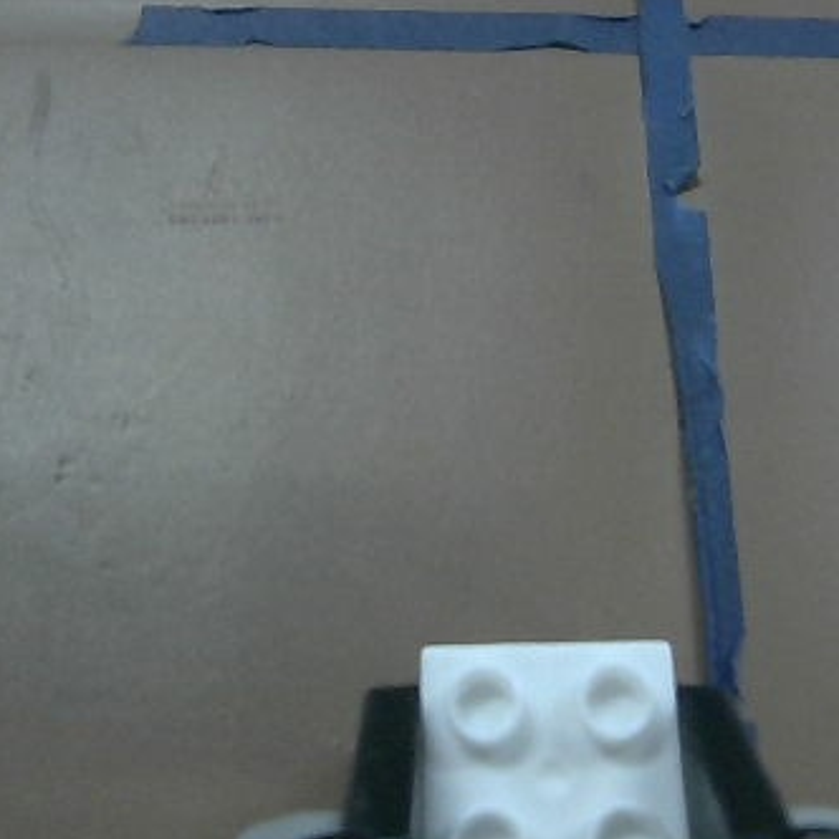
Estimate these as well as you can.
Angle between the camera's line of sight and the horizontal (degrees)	67
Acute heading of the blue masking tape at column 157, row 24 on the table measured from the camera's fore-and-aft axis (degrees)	86
